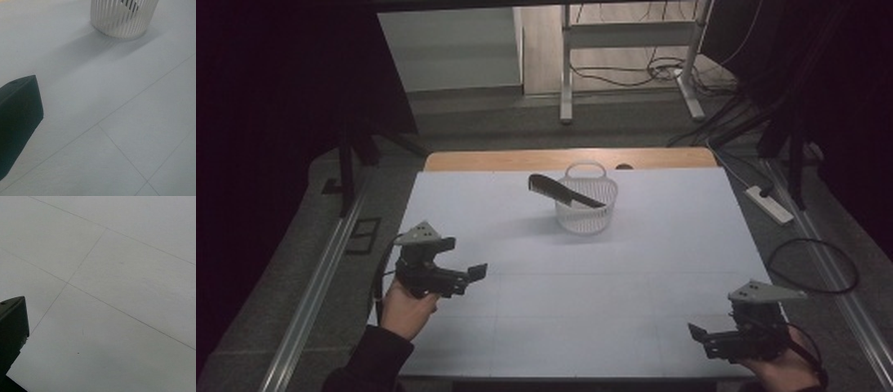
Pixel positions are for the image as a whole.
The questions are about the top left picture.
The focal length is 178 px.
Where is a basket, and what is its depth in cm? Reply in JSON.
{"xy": [125, 19], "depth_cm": 29.7}
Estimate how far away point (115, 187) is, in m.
0.196
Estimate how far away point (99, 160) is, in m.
0.208
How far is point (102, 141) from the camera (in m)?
0.221
